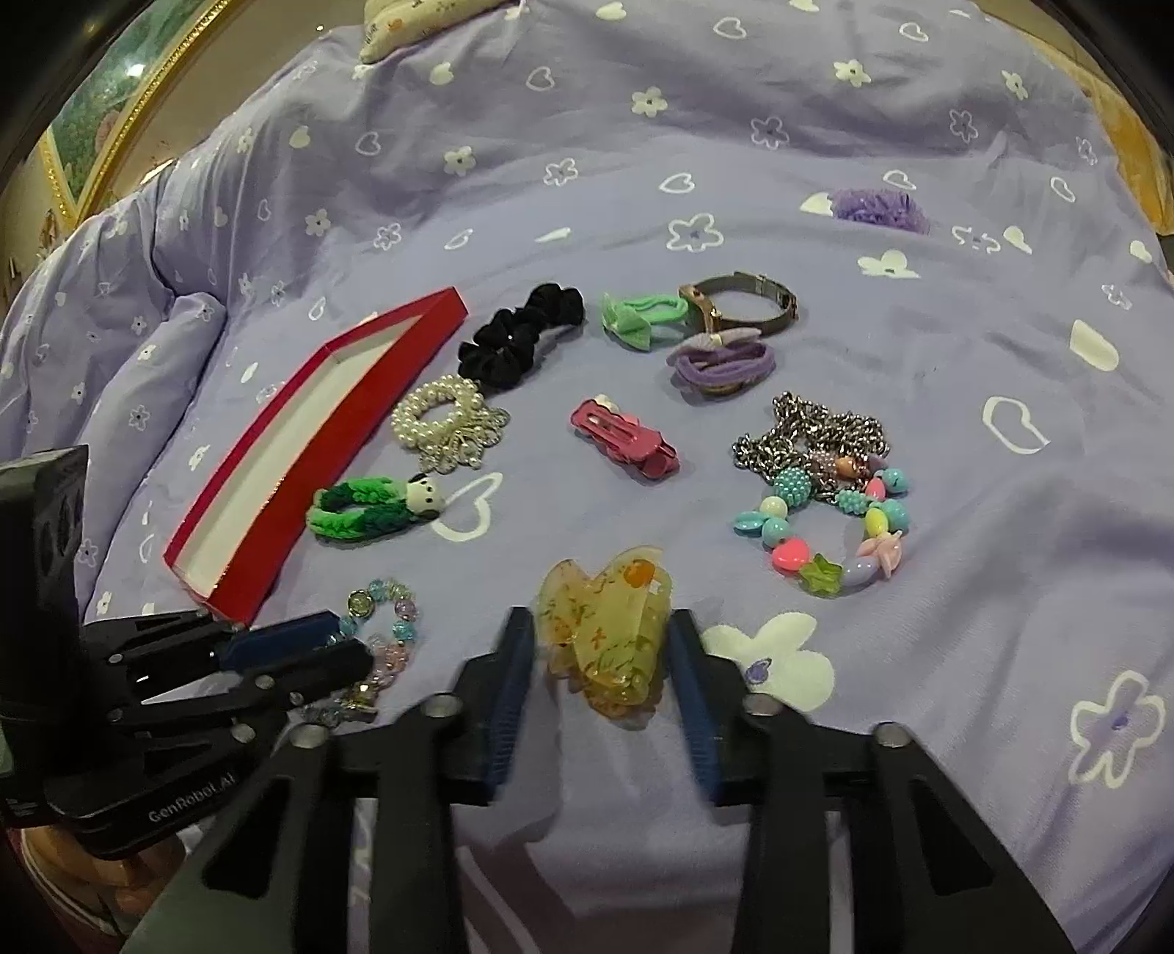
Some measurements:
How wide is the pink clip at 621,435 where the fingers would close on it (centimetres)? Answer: It's about 1.9 cm across.
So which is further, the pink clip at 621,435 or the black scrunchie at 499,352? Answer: The black scrunchie is farther.
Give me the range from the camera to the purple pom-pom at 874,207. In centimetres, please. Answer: Its depth is about 22.9 cm.
